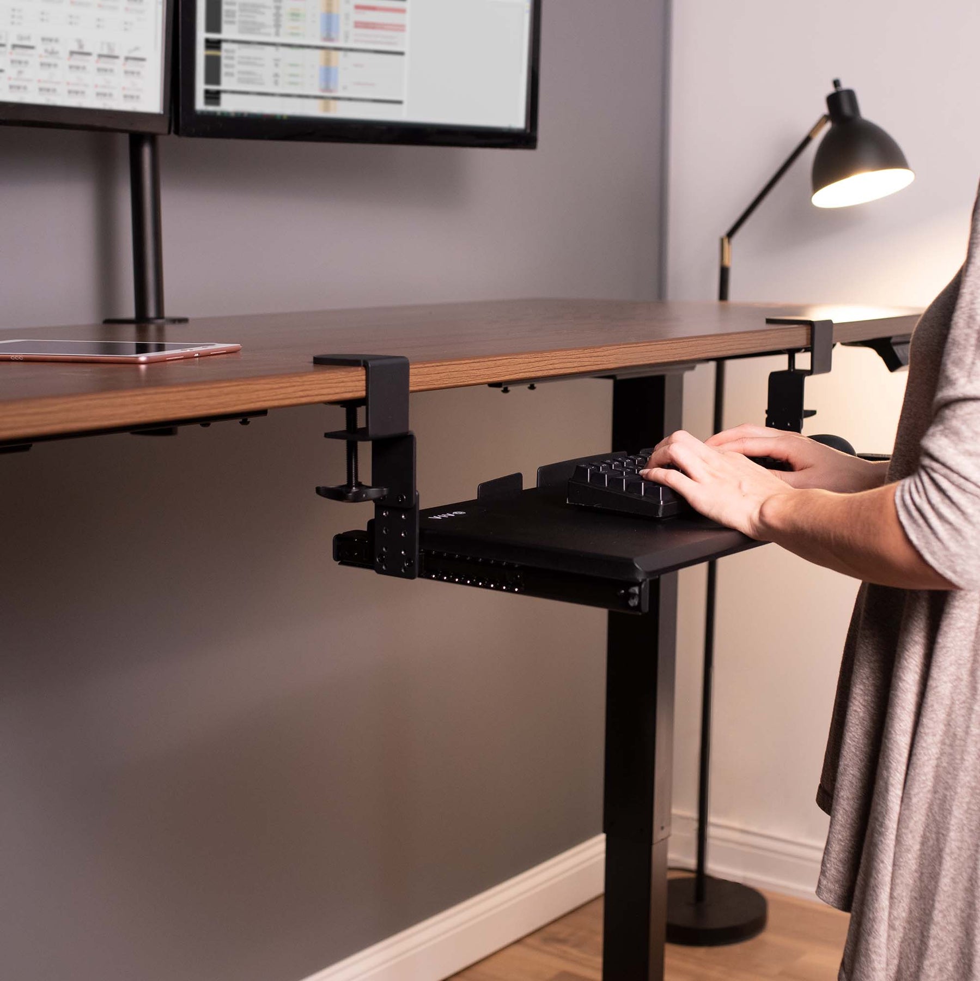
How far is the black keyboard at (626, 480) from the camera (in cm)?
119.5
